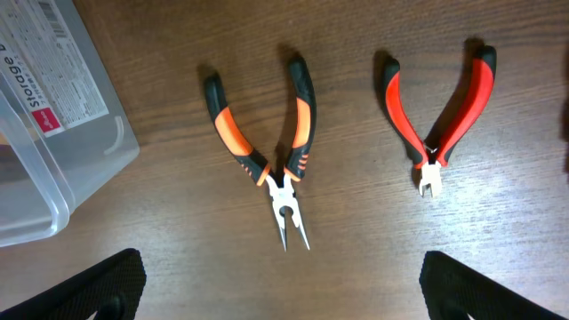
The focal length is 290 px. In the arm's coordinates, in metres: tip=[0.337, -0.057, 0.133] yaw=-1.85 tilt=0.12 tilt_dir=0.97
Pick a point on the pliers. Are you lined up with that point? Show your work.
Pliers: at (252, 160)
Going straight down, the gripper lands at: (302, 141)
Gap right in the picture ≈ -0.038 m
Gap up in the picture ≈ -0.018 m
Picture right, in the arm's axes = (cos(yaw), sin(yaw)) = (cos(-1.85), sin(-1.85)) = (-0.276, -0.961)
Picture up, in the arm's axes = (-sin(yaw), cos(yaw)) = (0.961, -0.276)
Move = gap right × picture right + gap up × picture up = -0.038 × (-0.276, -0.961) + (-0.018) × (0.961, -0.276) = (-0.007, 0.041) m
Goal = tip + move = (0.337, -0.057) + (-0.007, 0.041) = (0.330, -0.016) m
Length of the move = √((-0.007)² + 0.041²) = 0.042 m
Lined up (within 0.02 m)? 0.042 ≥ 0.02, so no
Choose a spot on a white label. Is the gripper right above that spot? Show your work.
White label: at (36, 30)
Going straight down, the gripper lands at: (302, 141)
Gap right in the picture ≈ -0.157 m
Gap up in the picture ≈ 0.073 m
Picture right, in the arm's axes = (cos(yaw), sin(yaw)) = (cos(-1.85), sin(-1.85)) = (-0.276, -0.961)
Picture up, in the arm's axes = (-sin(yaw), cos(yaw)) = (0.961, -0.276)
Move = gap right × picture right + gap up × picture up = -0.157 × (-0.276, -0.961) + 0.073 × (0.961, -0.276) = (0.113, 0.131) m
Goal = tip + move = (0.337, -0.057) + (0.113, 0.131) = (0.450, 0.074) m
Length of the move = √(0.113² + 0.131²) = 0.173 m
Lined up (within 0.02 m)? 0.173 ≥ 0.02, so no
